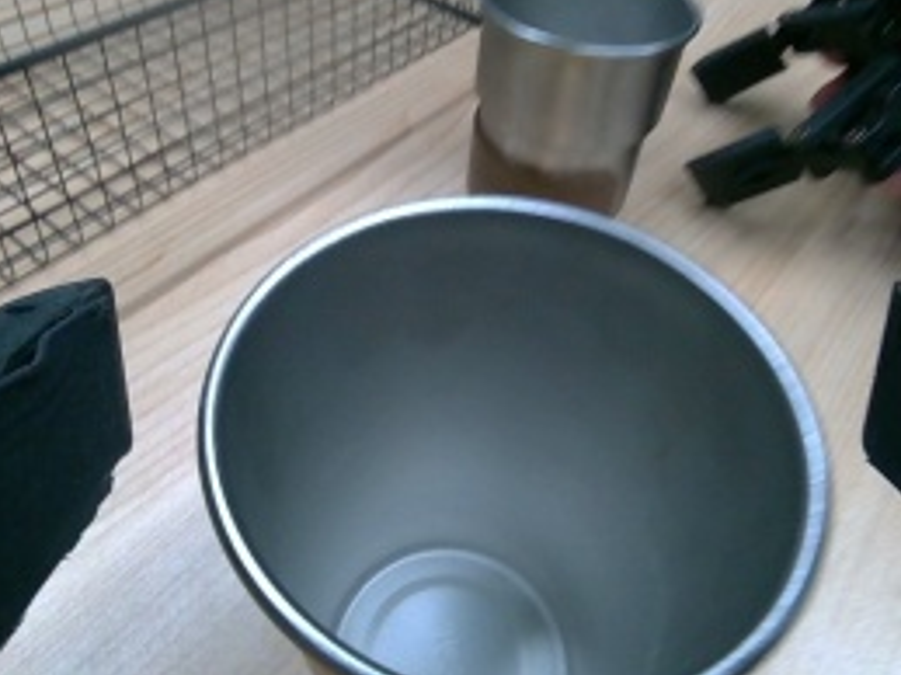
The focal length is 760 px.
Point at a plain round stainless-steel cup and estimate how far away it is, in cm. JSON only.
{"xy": [513, 454], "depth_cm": 16.8}
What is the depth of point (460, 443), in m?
0.169
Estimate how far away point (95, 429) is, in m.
0.078
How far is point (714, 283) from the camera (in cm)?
12.3
